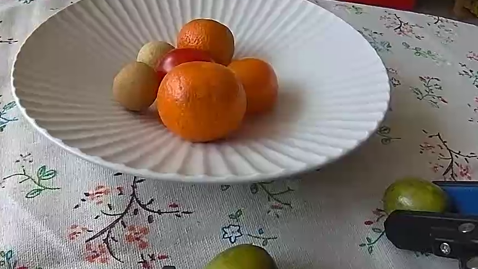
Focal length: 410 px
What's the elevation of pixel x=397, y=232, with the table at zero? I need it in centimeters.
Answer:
1.6
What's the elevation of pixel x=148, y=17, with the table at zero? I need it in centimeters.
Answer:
2.4
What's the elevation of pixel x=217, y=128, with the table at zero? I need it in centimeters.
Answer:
2.7
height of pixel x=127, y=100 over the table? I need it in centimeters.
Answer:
2.1
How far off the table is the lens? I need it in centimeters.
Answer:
14.9
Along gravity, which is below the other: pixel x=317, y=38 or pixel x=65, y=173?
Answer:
pixel x=65, y=173
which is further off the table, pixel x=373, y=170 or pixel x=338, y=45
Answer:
pixel x=338, y=45
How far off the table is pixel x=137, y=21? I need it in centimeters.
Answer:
2.4
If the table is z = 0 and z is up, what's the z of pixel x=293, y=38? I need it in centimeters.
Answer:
2.5
